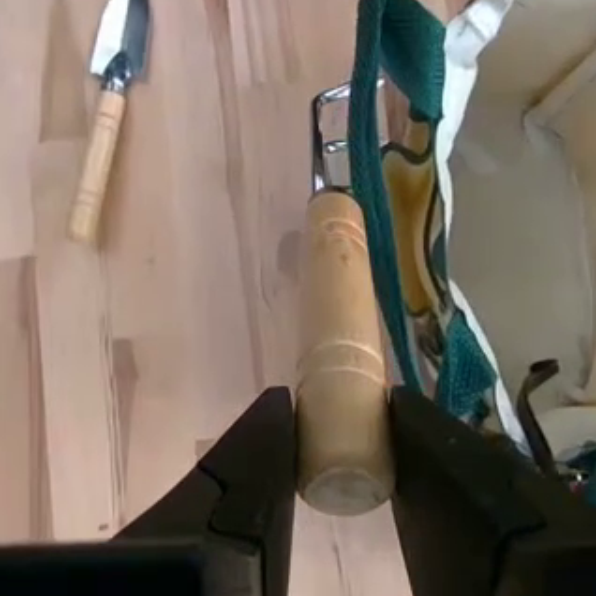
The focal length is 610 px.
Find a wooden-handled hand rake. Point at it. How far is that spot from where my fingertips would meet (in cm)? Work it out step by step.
Where the fingertips would meet: pixel (347, 410), depth ≈ 10.9 cm
Wooden-handled hand rake: pixel (345, 325), depth ≈ 11.5 cm
Ahead = object depth - fingertip depth = 11.5 - 10.9 = 0.6 cm
Right of the fingertips ≈ 0.0 cm
Down from the fingertips ≈ -1.5 cm
Straight-line distance = √(ahead² + right² + down²) = √(0.6² + 0.0² + (-1.5)²) = 1.6 cm
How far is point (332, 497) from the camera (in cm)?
9.3
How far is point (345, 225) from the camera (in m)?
0.150
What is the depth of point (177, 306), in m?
0.363
